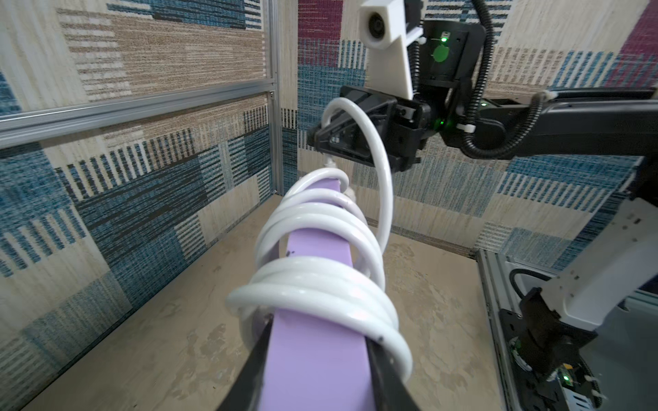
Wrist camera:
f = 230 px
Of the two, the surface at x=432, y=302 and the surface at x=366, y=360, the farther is the surface at x=432, y=302.
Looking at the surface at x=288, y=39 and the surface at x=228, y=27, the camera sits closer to the surface at x=228, y=27.
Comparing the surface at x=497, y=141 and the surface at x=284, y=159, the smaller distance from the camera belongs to the surface at x=497, y=141.
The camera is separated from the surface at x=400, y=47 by 20.9 cm.
